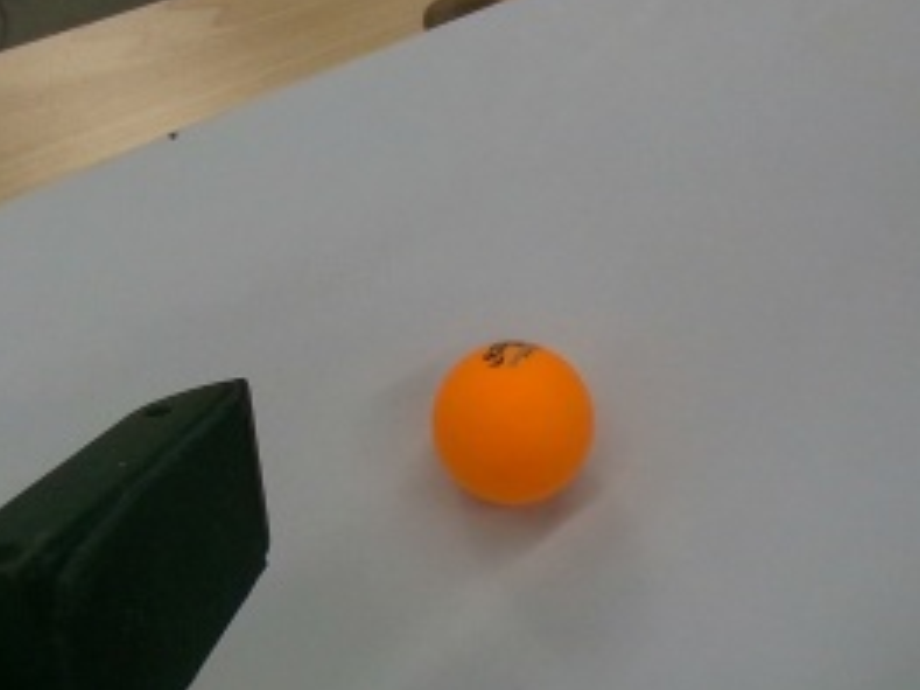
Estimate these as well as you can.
Where along the depth axis is the orange ball, counting from the camera in centimeters? Answer in JSON. -> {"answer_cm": 18}
How much is the width of the orange ball in centimeters? Answer in JSON. -> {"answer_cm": 4}
